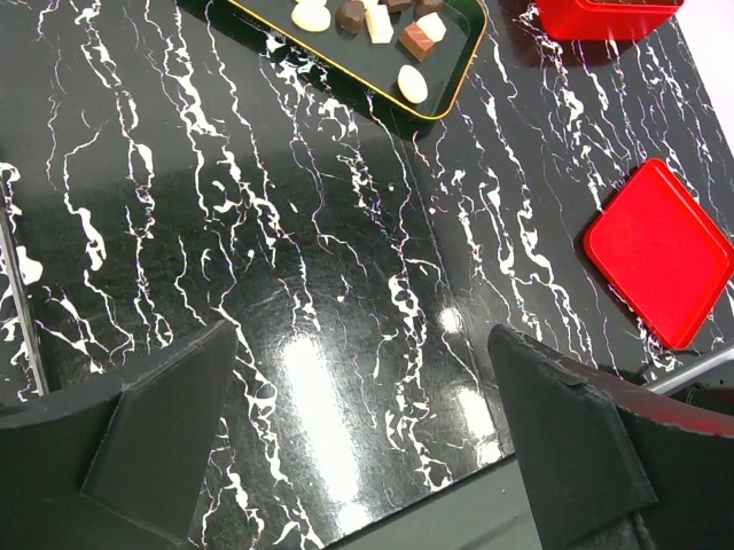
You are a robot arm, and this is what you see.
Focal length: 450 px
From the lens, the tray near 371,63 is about 469 mm away.
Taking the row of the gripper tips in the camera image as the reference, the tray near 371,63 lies above it.
